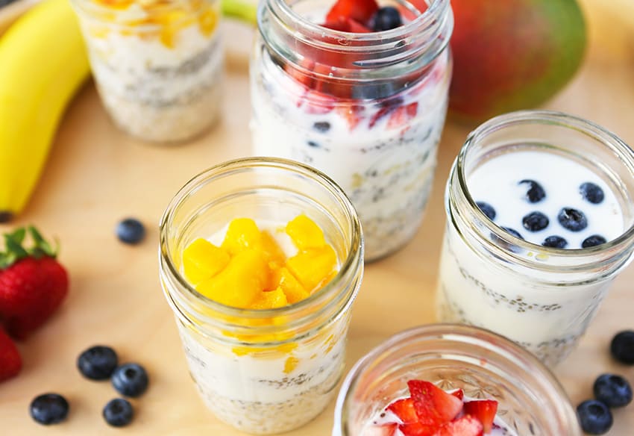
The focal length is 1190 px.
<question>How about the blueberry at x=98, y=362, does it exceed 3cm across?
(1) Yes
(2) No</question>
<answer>(2) No</answer>
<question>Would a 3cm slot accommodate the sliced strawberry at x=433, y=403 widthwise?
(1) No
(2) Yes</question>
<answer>(2) Yes</answer>
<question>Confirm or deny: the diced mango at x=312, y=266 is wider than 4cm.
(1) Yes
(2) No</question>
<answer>(2) No</answer>
